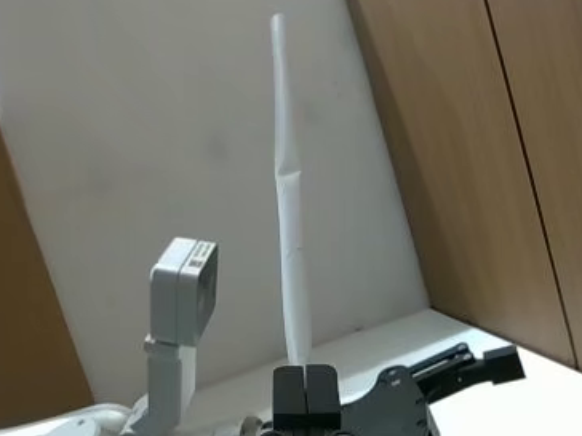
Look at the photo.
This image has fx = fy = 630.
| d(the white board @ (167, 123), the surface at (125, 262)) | 21 cm. |
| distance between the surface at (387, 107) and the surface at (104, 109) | 41 cm. |
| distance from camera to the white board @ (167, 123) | 90 cm. |
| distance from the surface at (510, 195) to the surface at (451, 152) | 12 cm. |
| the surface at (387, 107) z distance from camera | 95 cm. |
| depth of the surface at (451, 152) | 80 cm. |
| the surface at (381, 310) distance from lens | 101 cm. |
